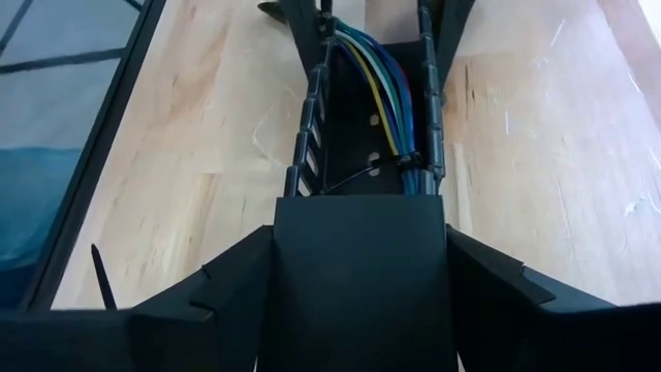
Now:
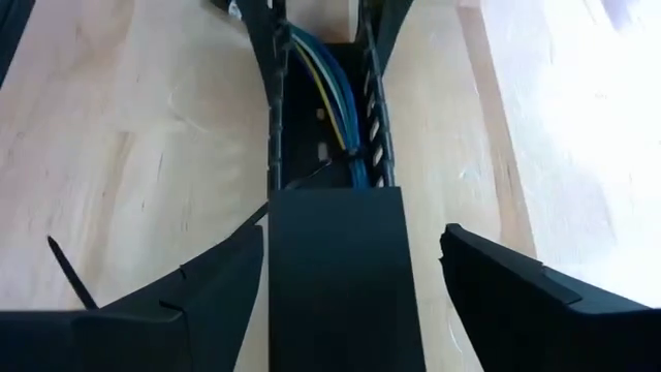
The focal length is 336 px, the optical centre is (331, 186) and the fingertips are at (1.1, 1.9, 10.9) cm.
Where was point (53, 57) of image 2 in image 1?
[153, 107]
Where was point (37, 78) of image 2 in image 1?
[140, 128]
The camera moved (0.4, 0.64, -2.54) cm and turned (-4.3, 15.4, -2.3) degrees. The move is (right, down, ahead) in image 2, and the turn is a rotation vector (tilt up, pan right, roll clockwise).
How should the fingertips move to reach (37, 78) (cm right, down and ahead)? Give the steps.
In image 1: (140, 128)
Lens distortion: small
Corrected for the turn = (140, 128) rotated by (4.3, -15.4, 2.3) degrees = (-7, 73)
Disparity in x = -7 − 37 = -44 px
Pixels from centre = -7 − 331 = -338 px
Depth = (focal length × move right − pixels from centre × move ahead) / disparity = (336 × 0.4 − (-338) × (-2.54)) / (-44) = (134.4 − 858.52) / (-44) = -724.12 / (-44) = 16.5 cm
Right of the camera ≈ -14.6 cm
Down from the camera ≈ -5.4 cm
Offset = (right, down, depth) − fingertips = (-14.6, -5.4, 16.5) − (1.1, 1.9, 10.9) = (-15.7, -7.3, 5.6) cm
Would the fingertips close on that exact spot? no
